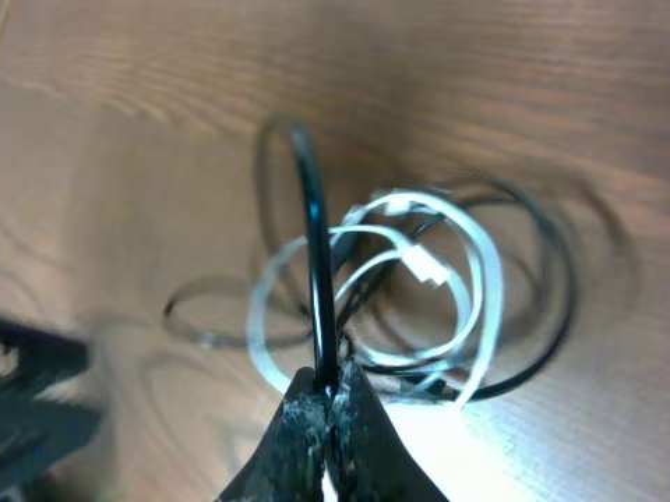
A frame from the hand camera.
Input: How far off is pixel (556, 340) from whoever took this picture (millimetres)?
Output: 235
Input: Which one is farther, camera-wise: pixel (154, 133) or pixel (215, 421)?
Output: pixel (154, 133)
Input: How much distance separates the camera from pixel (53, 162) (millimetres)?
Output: 544
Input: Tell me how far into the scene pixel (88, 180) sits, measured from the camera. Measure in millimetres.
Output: 495
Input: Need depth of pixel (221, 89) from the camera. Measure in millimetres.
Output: 400
